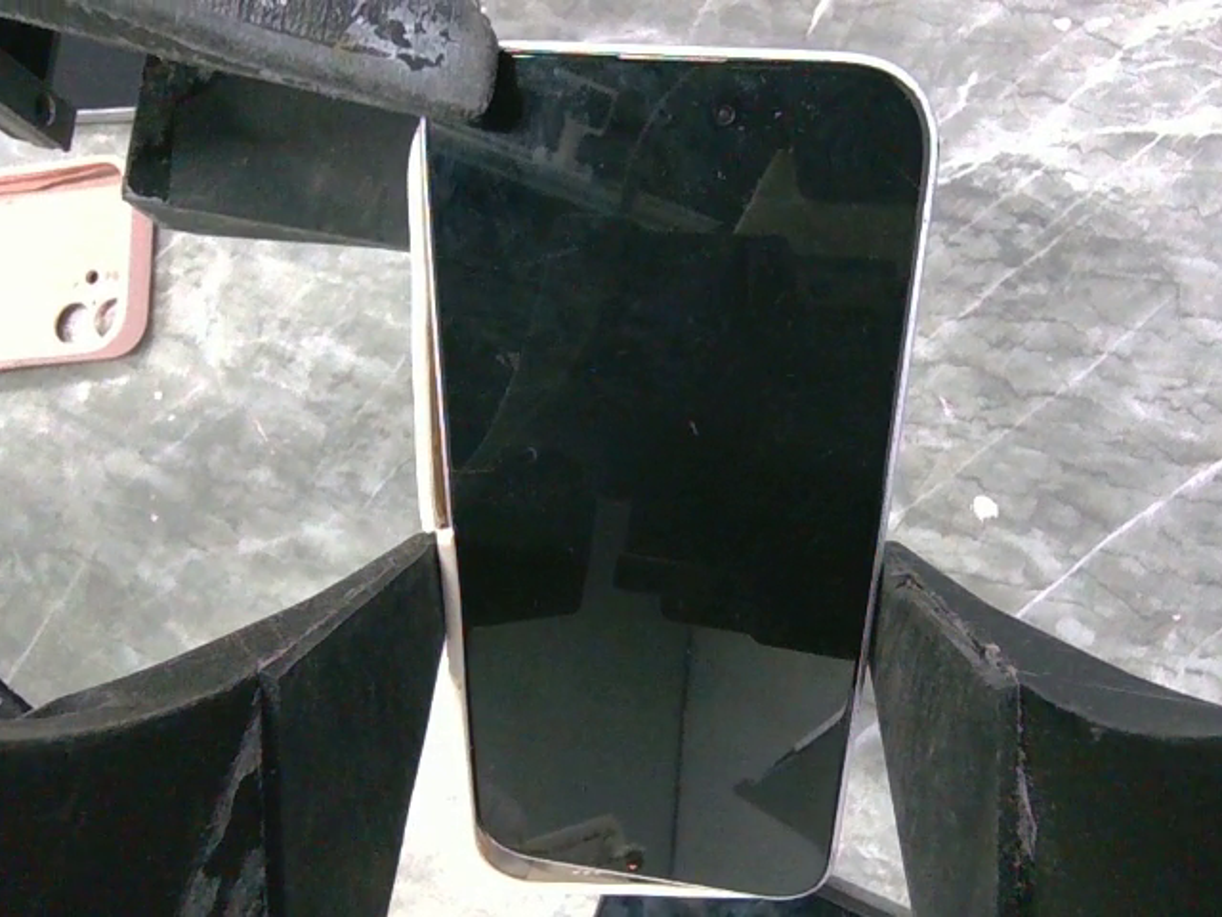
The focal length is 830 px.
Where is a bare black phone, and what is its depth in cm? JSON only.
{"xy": [676, 201], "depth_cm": 11.3}
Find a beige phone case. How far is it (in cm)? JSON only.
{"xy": [14, 249], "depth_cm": 32.2}
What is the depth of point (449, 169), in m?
0.115
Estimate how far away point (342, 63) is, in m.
0.100
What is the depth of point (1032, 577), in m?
0.224
